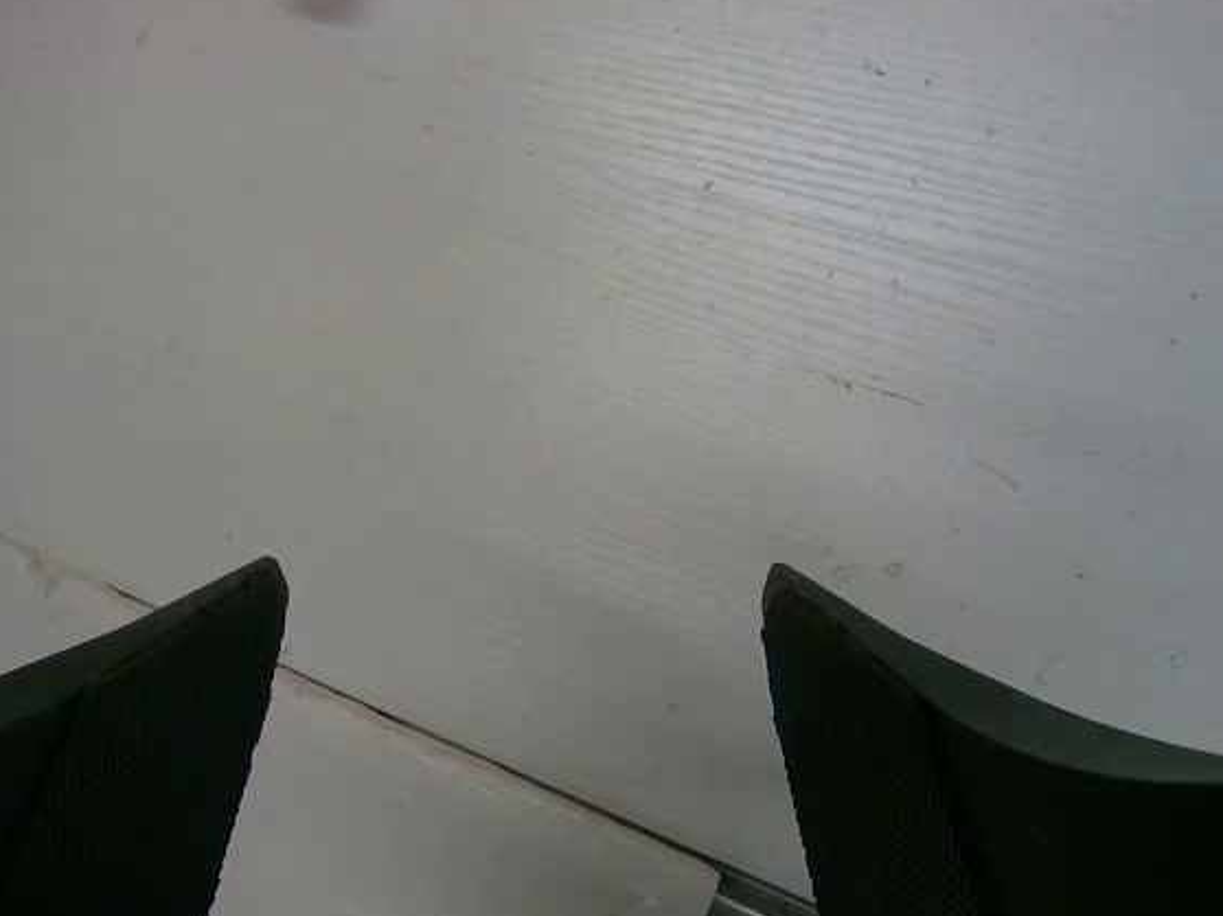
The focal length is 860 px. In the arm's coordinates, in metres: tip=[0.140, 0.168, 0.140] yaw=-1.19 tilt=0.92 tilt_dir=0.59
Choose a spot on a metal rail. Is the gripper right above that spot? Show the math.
Metal rail: at (766, 914)
Going straight down, the gripper lands at: (648, 542)
Error right in the picture: about 0.037 m
Error up in the picture: about -0.117 m
Picture right, in the arm's axes = (cos(yaw), sin(yaw)) = (cos(-1.19), sin(-1.19)) = (0.372, -0.928)
Picture up, in the arm's axes = (-sin(yaw), cos(yaw)) = (0.928, 0.372)
Move = error right * picture right + error up * picture up = 0.037 * (0.372, -0.928) + (-0.117) * (0.928, 0.372) = (-0.095, -0.078) m
Goal = tip + move = (0.140, 0.168) + (-0.095, -0.078) = (0.045, 0.090) m
Distance to move = sqrt((-0.095)^2 + (-0.078)^2) = 0.123 m
Lined up (within 0.02 m)? 0.123 >= 0.02, so no
